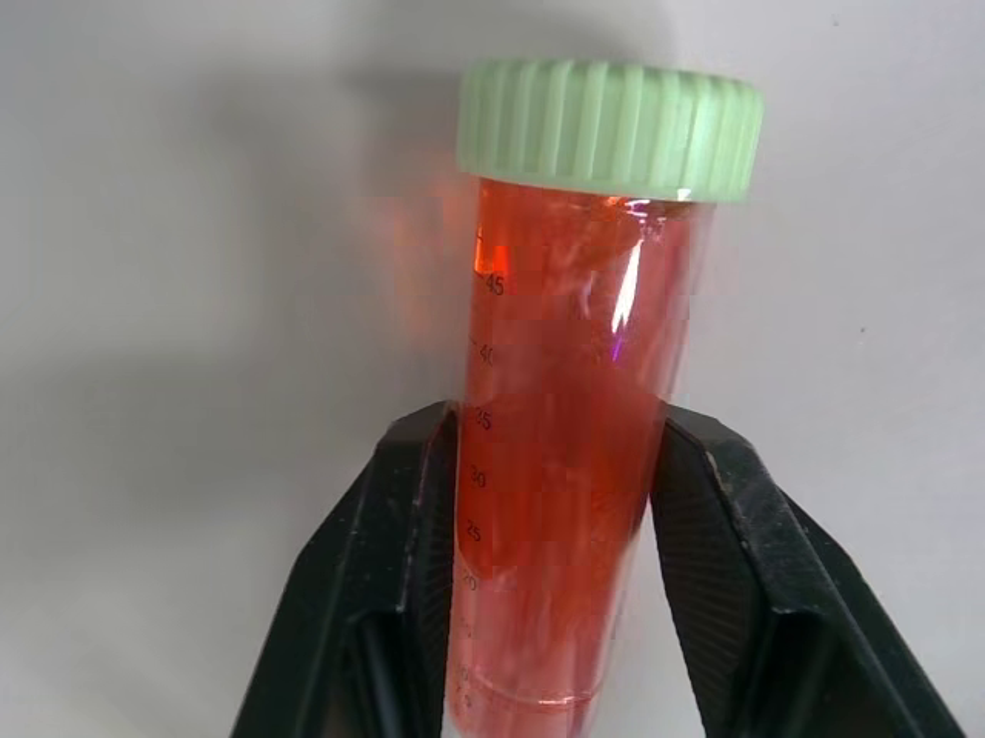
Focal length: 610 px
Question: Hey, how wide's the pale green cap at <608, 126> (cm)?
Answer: It's about 1.4 centimeters across.

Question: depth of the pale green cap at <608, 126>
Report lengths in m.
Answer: The camera is 0.067 meters from the pale green cap at <608, 126>.

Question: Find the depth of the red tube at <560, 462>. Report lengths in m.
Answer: I'd say 0.084 meters.

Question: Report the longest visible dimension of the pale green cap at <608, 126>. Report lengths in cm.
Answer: Maybe 3.7 centimeters.

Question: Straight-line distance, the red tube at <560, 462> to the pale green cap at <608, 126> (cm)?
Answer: Looks like 4.3 centimeters.

